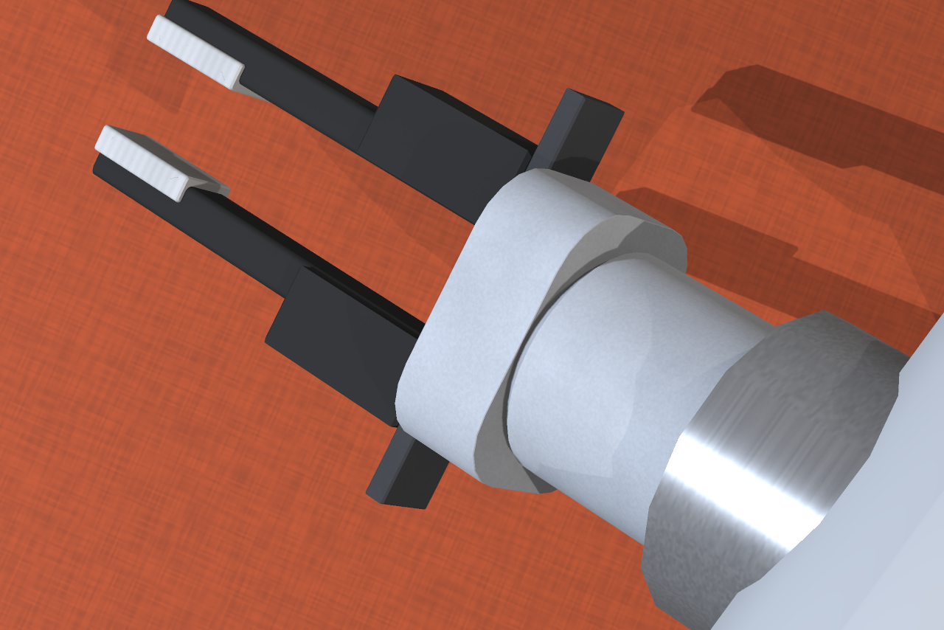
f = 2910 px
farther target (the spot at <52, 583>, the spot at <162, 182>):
spot at <52, 583>
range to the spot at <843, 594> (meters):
0.576
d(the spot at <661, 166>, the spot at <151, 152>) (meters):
0.204
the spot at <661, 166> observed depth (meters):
0.891
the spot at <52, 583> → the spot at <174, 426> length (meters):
0.059
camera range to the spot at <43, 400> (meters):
0.877
